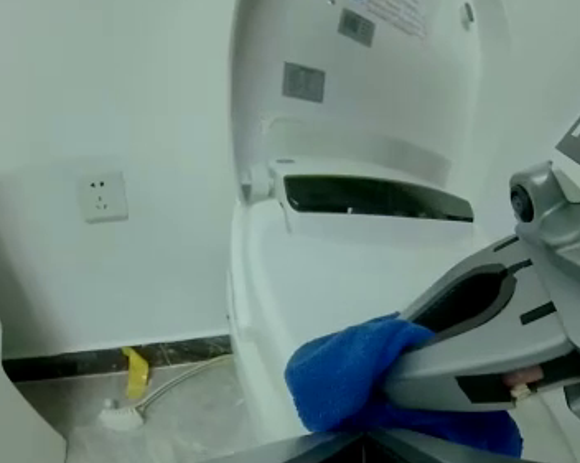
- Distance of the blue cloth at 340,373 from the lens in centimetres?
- Close to 8.9 centimetres.
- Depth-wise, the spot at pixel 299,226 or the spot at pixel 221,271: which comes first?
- It looks like the spot at pixel 299,226 is nearer.
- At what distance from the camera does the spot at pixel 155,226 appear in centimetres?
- That's 47.9 centimetres.
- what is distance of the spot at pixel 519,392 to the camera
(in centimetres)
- Somewhere near 5.2 centimetres.
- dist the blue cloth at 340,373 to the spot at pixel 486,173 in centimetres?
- Somewhere around 44.6 centimetres.
